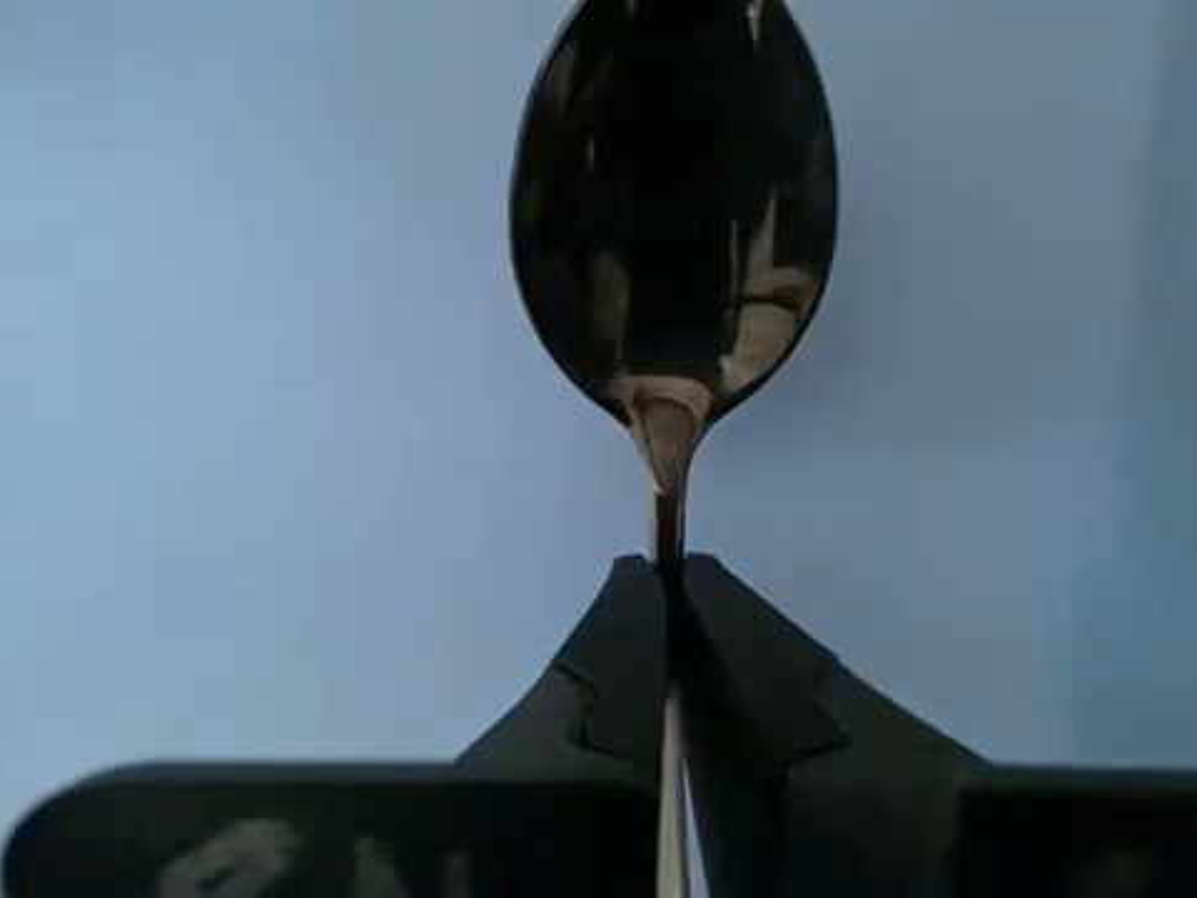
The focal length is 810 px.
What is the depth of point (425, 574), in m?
0.150
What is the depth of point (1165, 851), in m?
0.034
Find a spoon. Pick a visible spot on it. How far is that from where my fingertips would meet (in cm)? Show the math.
Where the fingertips would meet: at (669, 588), depth ≈ 10.9 cm
Spoon: at (674, 183), depth ≈ 9.4 cm
Forward = object depth - fingertip depth = 9.4 - 10.9 = -1.5 cm
Right of the fingertips ≈ -0.1 cm
Down from the fingertips ≈ -5.0 cm
Straight-line distance = √(forward² + right² + down²) = √((-1.5)² + (-0.1)² + (-5.0)²) = 5.2 cm
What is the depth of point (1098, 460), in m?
0.109
